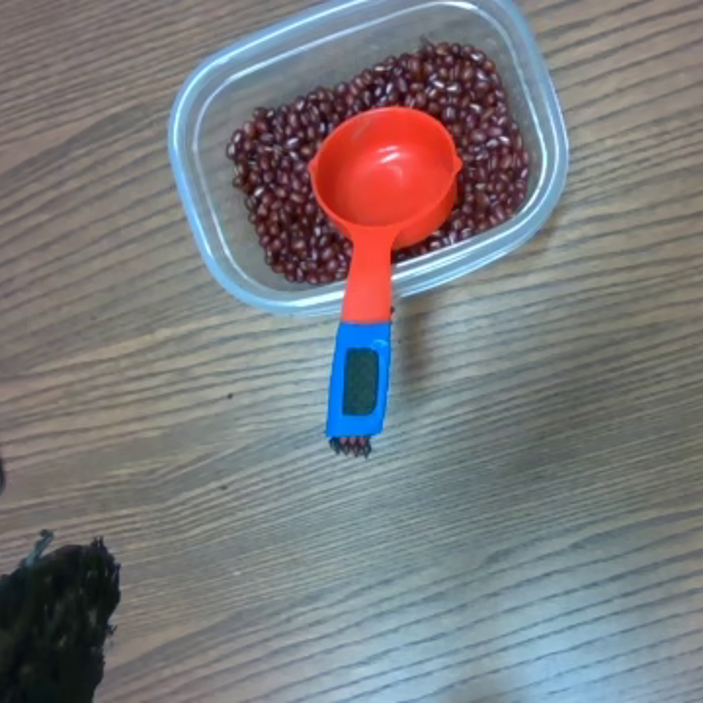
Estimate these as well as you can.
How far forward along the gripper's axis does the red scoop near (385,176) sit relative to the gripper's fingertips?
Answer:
Counting only the direction the gripper points, the red scoop near (385,176) is ahead of the jaw tips by 23.0 centimeters.
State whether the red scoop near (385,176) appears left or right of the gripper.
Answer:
To line up with the red scoop near (385,176), the gripper must shift left.
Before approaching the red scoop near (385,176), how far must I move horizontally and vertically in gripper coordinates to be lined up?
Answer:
Aligning the claw with the red scoop near (385,176) in gripper coordinates takes 2.1 centimeters to the left and 2.1 centimeters up.
